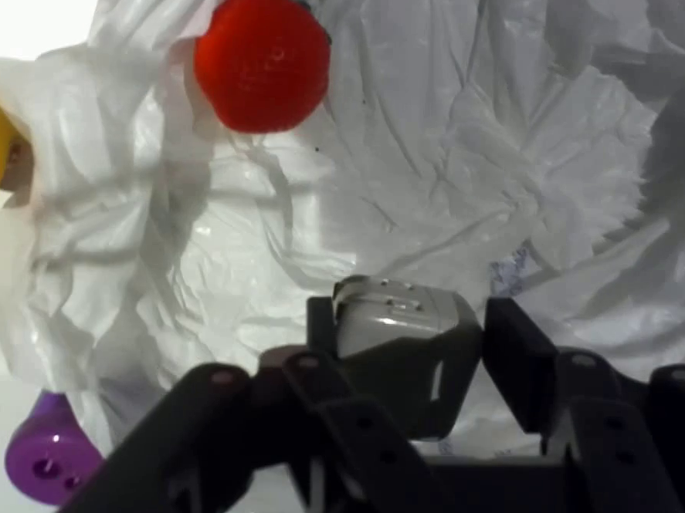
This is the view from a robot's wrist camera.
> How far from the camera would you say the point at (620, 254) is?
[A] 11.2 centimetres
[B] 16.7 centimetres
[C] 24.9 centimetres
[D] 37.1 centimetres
C
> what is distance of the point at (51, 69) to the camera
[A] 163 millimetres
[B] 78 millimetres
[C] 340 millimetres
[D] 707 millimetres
A
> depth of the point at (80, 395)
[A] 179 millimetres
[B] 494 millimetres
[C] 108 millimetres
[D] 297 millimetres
A
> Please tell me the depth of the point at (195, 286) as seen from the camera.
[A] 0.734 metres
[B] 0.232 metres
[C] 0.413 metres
B
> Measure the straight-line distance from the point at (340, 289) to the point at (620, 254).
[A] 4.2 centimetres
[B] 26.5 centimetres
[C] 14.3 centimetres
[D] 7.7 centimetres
C
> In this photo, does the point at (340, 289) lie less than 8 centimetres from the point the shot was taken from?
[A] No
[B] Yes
A
